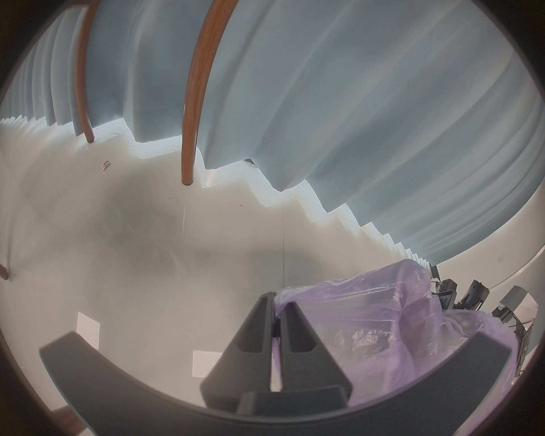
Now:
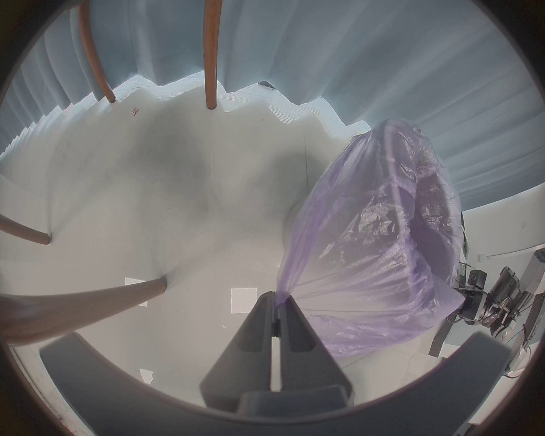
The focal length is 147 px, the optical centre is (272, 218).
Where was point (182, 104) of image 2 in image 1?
[157, 170]
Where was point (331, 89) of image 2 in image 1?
[316, 174]
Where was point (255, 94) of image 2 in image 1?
[236, 171]
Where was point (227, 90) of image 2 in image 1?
[207, 167]
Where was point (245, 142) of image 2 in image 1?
[218, 233]
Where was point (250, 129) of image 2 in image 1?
[225, 215]
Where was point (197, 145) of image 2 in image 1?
[162, 230]
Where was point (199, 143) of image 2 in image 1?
[165, 227]
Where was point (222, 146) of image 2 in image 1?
[191, 235]
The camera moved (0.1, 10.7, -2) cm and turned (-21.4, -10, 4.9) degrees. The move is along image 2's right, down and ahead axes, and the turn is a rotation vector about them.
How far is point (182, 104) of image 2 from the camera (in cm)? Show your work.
In image 1: (157, 170)
Lens distortion: too large to triangulate
Depth by eye ~ 29.4 cm
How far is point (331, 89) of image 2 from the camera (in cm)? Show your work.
In image 1: (316, 174)
Lens distortion: too large to triangulate
Depth by eye ~ 35.5 cm
